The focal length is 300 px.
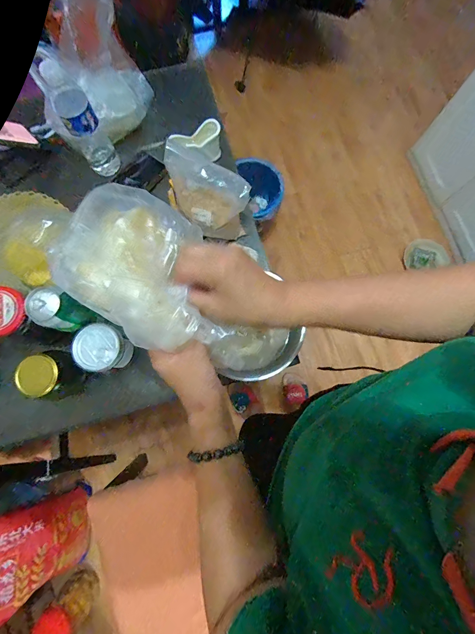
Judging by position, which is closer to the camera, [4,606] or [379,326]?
[379,326]

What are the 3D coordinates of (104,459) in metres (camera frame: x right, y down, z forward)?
(-0.527, 0.564, 1.179)

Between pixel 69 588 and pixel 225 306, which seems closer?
pixel 225 306

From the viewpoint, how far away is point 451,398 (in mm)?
220

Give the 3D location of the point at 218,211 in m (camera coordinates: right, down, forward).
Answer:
(-0.038, -0.208, 0.587)

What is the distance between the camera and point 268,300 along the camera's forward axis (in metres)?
0.30

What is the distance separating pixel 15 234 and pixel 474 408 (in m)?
0.84

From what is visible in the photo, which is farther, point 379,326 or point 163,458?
point 163,458

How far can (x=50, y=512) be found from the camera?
1.05 meters

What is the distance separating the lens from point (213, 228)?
23.25 inches

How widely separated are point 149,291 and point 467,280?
1.010ft

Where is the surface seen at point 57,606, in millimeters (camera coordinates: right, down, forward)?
(-625, 1001, 1030)

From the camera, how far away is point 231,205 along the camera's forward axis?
0.59 m

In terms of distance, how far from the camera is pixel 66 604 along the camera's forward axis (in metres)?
1.04

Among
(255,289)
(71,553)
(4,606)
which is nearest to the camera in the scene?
(255,289)

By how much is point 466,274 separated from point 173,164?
473mm

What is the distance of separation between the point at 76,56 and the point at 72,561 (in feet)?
4.75

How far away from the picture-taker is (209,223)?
0.58 metres

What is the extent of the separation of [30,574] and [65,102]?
1285mm

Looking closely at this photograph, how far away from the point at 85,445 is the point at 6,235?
0.83 m

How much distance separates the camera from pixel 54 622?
3.336 ft

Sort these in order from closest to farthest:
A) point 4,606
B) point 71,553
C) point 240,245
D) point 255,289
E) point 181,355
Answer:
point 255,289
point 181,355
point 240,245
point 4,606
point 71,553

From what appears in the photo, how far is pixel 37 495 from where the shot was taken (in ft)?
3.51
